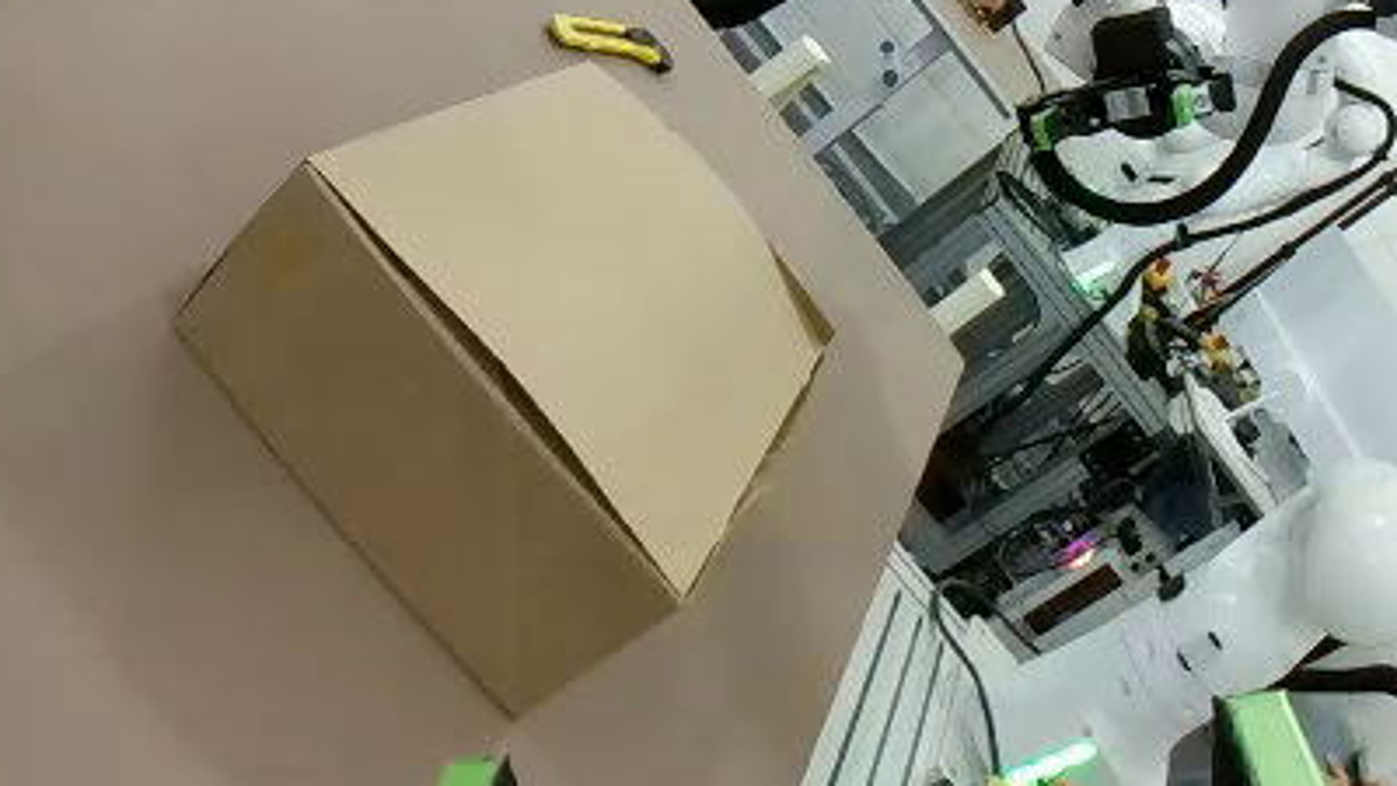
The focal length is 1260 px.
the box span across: 17.7 centimetres
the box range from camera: 38.6 centimetres
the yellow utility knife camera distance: 87.8 centimetres
